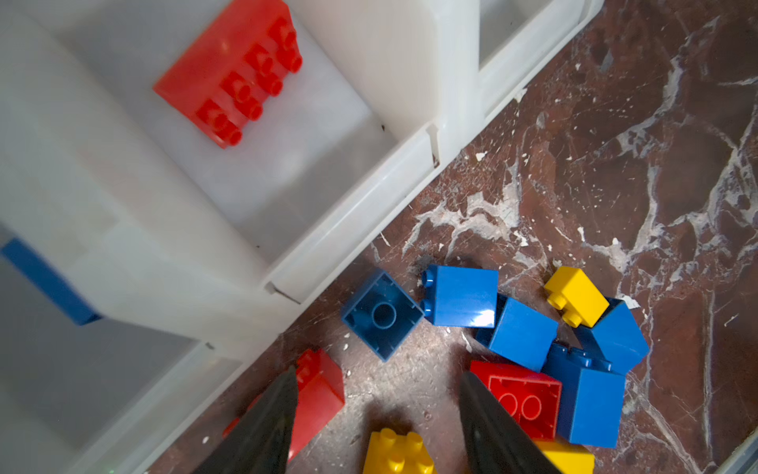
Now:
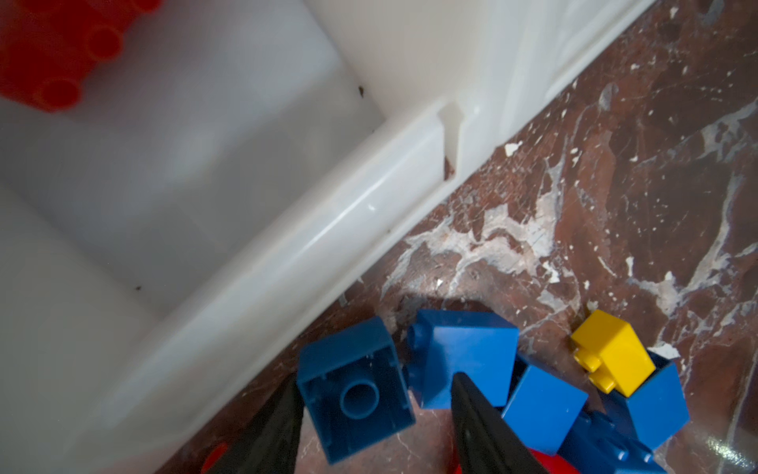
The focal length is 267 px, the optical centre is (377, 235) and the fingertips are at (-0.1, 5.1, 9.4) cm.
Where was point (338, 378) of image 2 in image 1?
[369, 303]
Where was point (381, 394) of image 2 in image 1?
[397, 312]
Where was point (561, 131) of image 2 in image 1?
[513, 143]
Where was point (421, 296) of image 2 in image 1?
[429, 255]
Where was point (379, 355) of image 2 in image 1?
[393, 285]
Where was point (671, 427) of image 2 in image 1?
[634, 355]
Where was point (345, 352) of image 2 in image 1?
[372, 283]
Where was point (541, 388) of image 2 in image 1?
[519, 315]
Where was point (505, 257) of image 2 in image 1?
[486, 228]
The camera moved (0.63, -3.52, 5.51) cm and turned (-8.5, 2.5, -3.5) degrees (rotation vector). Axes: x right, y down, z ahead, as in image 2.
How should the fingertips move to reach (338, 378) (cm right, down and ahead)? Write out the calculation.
In image 1: (369, 303)
Lens distortion: small
With the camera's turn undone = (369, 303) rotated by (8.5, -2.5, 3.5) degrees = (355, 261)
Parallax in y = 261 - 378 = -117 px
Pixels from centre = 261 - 235 = 26 px
Depth = (focal length * move down - pixels from centre * move ahead) / parallax = (267 * (-3.52) - 26 * 5.51) / (-117) = (-939.84 - 143.26) / (-117) = -1083.1 / (-117) = 9.3 cm
Right of the camera ~ -1.4 cm
Down from the camera ~ 4.6 cm
Offset = (right, down, depth) - fingertips = (-1.4, 4.6, 9.3) - (-0.1, 5.1, 9.4) = (-1.3, -0.5, -0.1) cm
Between the fingers? yes
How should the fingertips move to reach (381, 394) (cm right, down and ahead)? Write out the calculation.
In image 1: (397, 312)
Lens distortion: small
With the camera's turn undone = (397, 312) rotated by (8.5, -2.5, 3.5) degrees = (381, 271)
Parallax in y = 271 - 394 = -123 px
Pixels from centre = 271 - 235 = 36 px
Depth = (focal length * move down - pixels from centre * move ahead) / parallax = (267 * (-3.52) - 36 * 5.51) / (-123) = (-939.84 - 198.36) / (-123) = -1138.2 / (-123) = 9.3 cm
Right of the camera ~ 0.1 cm
Down from the camera ~ 5.2 cm
Offset = (right, down, depth) - fingertips = (0.1, 5.2, 9.3) - (-0.1, 5.1, 9.4) = (0.2, 0.1, -0.1) cm
Between the fingers? yes
